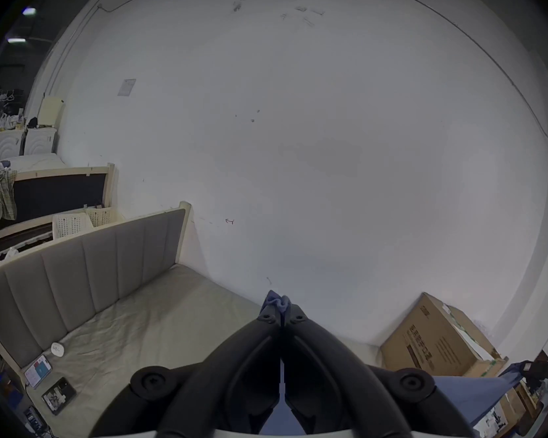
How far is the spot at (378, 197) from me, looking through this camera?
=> Somewhere near 83.1 cm.
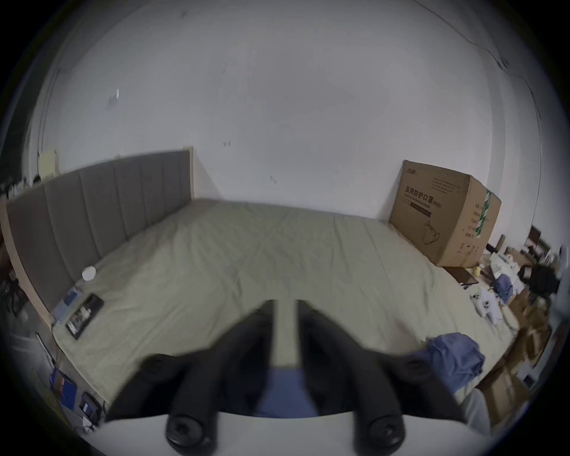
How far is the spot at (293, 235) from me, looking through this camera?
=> Somewhere near 74.7 cm.
